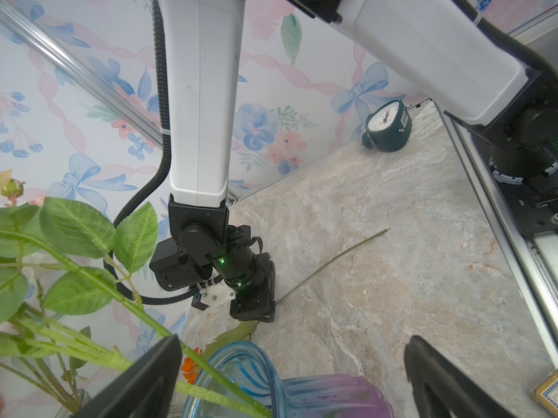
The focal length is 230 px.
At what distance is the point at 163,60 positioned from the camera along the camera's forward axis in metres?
0.20

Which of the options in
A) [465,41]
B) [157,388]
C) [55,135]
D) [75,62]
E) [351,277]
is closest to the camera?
[157,388]

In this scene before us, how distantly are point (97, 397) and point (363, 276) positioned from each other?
369 millimetres

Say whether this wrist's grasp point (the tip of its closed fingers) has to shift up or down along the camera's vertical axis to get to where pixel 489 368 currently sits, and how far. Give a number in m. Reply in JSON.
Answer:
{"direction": "down", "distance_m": 0.105}

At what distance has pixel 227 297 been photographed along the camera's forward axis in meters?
0.39

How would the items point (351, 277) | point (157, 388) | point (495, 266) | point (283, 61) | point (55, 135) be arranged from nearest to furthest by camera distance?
point (157, 388), point (495, 266), point (351, 277), point (283, 61), point (55, 135)

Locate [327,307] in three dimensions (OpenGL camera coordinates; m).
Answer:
(0.083, -0.156, -0.391)

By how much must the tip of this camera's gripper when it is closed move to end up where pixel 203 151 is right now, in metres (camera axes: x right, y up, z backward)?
(-0.079, 0.104, -0.140)

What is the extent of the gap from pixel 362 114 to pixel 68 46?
747mm

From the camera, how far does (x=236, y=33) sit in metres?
0.18

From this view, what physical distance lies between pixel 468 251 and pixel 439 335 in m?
0.11

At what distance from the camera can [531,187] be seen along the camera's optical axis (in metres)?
0.28

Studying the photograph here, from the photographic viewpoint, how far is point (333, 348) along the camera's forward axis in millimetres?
348

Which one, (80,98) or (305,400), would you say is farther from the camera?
(80,98)

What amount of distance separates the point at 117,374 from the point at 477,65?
773 mm

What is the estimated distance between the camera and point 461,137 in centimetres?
38.9

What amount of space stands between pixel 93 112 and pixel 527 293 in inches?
36.47

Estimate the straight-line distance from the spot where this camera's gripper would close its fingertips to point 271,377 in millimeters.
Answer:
79

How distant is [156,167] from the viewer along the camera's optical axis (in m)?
0.74

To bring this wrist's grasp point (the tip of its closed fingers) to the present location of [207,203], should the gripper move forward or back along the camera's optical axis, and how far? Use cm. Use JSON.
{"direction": "forward", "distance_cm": 17.0}

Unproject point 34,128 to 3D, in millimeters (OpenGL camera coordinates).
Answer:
(-546, 170, -561)

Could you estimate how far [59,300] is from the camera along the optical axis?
18.5 centimetres

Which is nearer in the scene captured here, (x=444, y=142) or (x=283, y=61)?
(x=444, y=142)

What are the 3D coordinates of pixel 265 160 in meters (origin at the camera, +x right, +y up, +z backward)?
(-0.041, 0.146, -0.771)

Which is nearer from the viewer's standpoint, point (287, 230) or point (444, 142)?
point (444, 142)

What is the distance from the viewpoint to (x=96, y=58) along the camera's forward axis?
2.044 feet

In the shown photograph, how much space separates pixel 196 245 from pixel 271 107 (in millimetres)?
466
